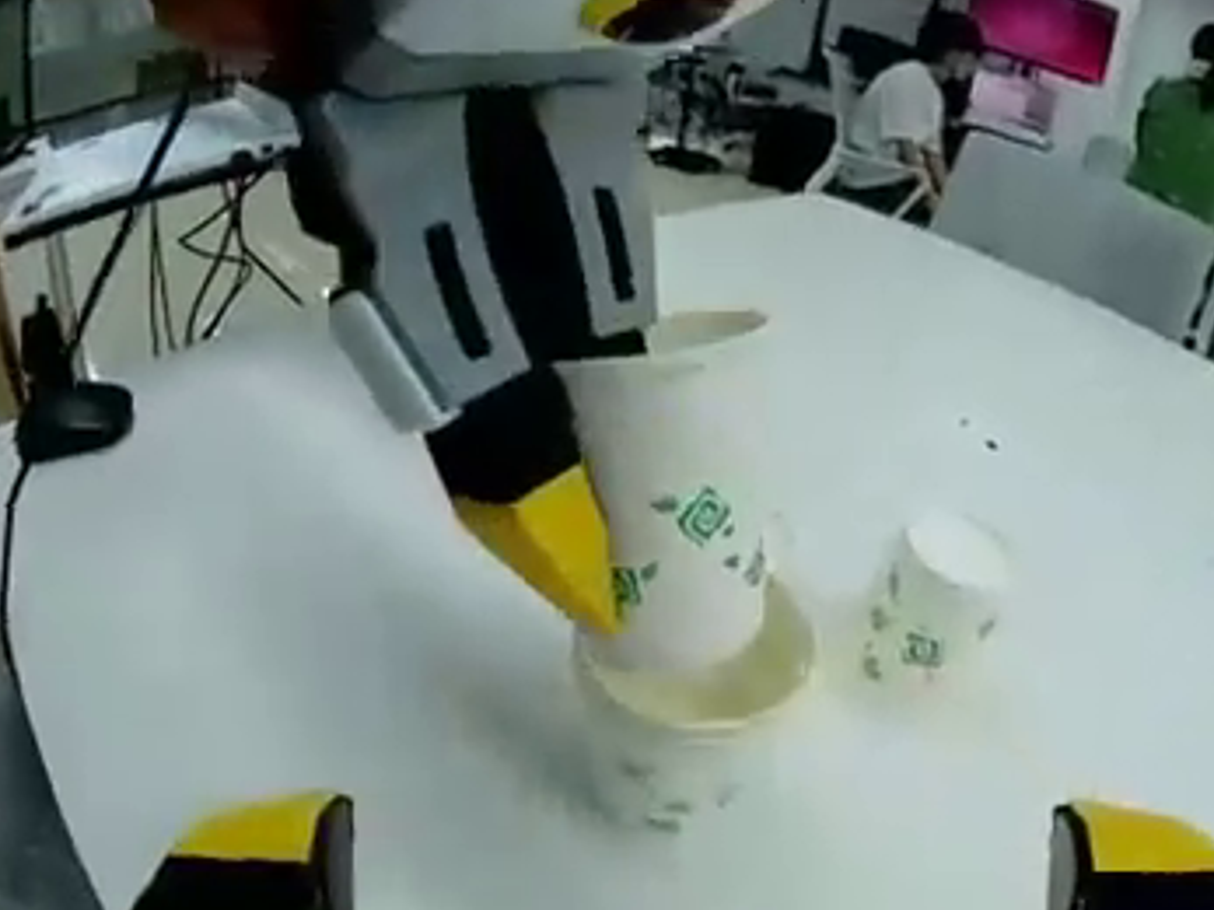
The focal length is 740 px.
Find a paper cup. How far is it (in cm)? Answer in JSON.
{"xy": [666, 414], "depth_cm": 16.2}
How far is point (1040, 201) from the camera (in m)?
1.010
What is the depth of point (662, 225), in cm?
88.5
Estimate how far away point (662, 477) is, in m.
0.168
